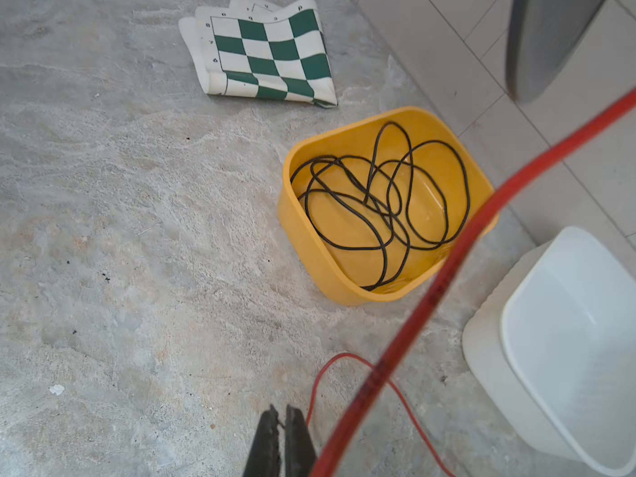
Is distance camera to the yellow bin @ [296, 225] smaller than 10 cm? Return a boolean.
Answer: False
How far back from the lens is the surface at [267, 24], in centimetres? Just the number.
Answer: 44.4
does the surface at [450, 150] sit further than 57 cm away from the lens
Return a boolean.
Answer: False
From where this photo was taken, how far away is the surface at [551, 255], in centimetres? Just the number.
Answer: 44.6
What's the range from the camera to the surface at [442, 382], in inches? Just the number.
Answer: 12.9
